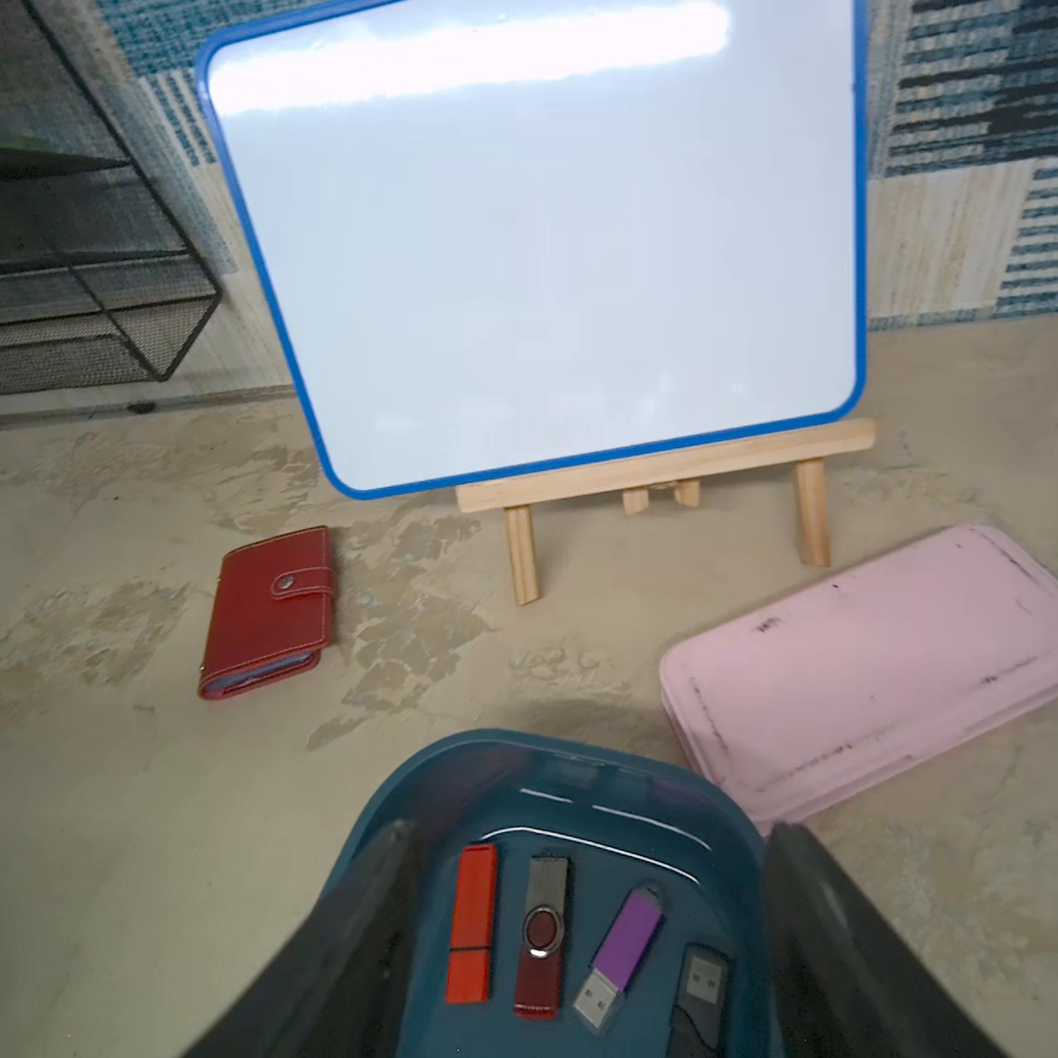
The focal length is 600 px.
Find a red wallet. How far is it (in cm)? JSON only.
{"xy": [270, 608], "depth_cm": 38.9}
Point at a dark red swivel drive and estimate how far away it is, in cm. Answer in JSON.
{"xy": [540, 933], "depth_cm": 24.9}
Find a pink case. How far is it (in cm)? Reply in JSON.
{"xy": [883, 659], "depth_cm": 28.6}
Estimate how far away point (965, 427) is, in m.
0.424
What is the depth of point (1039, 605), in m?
0.290
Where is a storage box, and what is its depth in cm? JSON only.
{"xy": [544, 756], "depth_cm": 24.9}
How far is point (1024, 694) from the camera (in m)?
0.268
